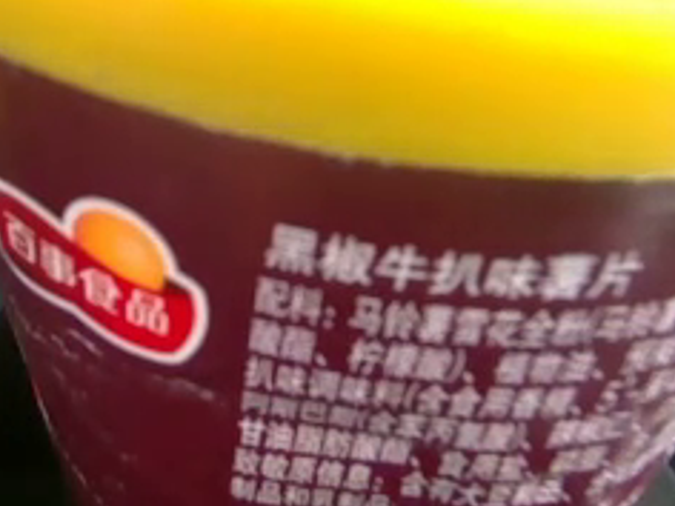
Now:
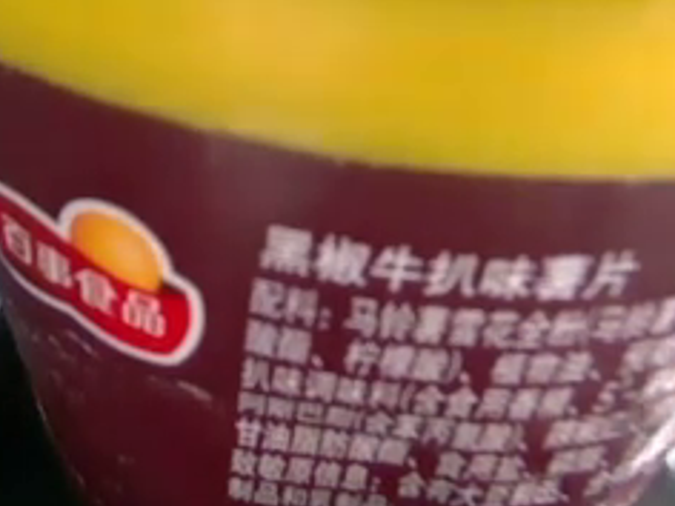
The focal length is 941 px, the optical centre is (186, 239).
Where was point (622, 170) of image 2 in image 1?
on the gripper
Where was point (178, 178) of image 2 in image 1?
on the gripper
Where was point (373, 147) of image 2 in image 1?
on the gripper
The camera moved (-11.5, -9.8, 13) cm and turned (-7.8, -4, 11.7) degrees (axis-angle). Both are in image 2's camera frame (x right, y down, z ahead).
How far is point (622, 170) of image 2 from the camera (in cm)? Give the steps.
Same point in image 1: it moves with the camera, so can't triangulate
Depth by eye: about 3.7 cm
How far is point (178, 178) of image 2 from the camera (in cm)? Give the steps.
Same point in image 1: it moves with the camera, so can't triangulate
Depth by eye: about 4.1 cm
